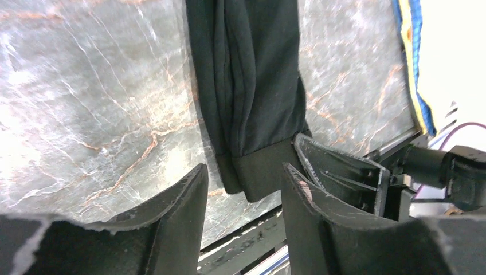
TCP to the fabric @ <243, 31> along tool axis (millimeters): 104
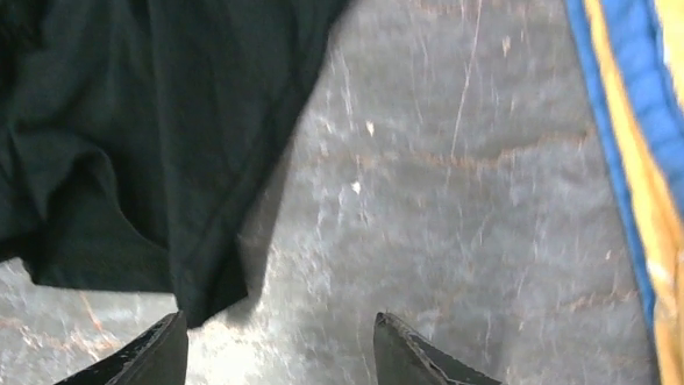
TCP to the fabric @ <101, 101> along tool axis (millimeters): 123
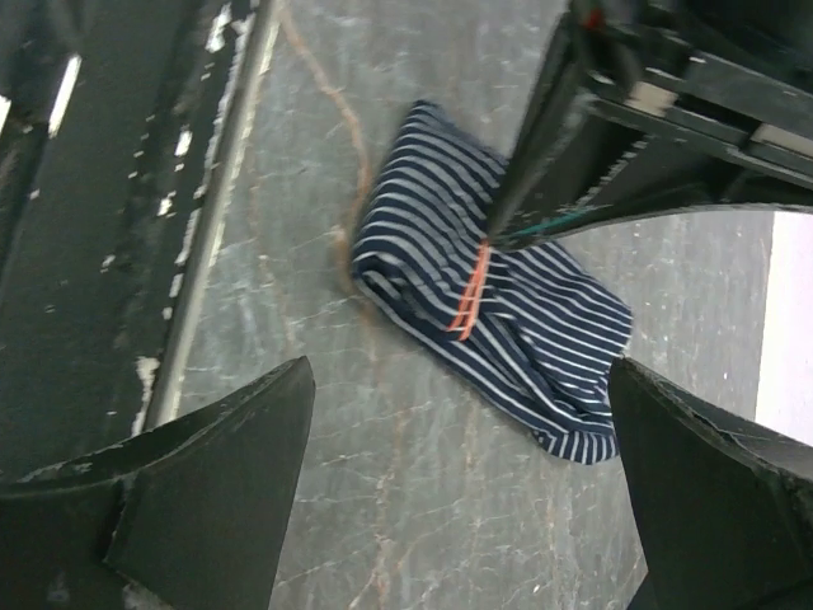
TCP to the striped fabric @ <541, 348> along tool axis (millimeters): 77
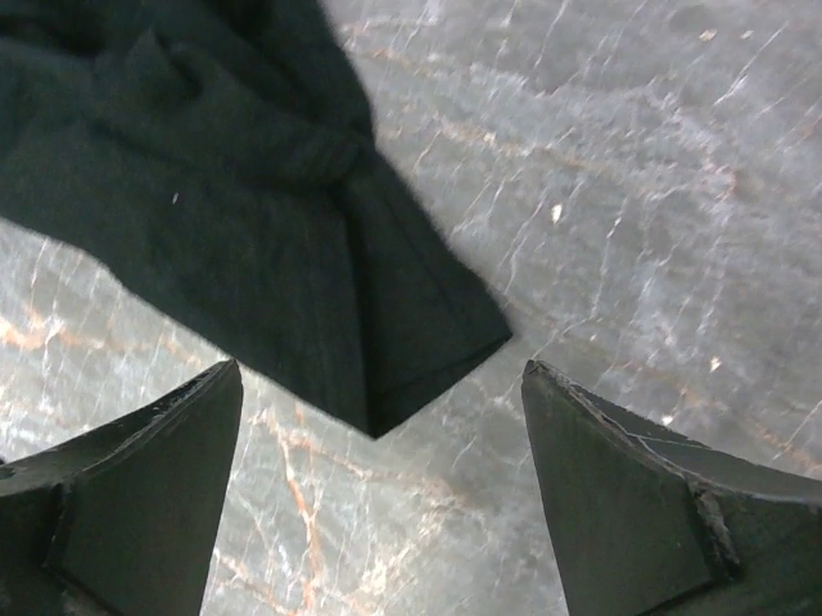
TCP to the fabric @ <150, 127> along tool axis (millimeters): 64
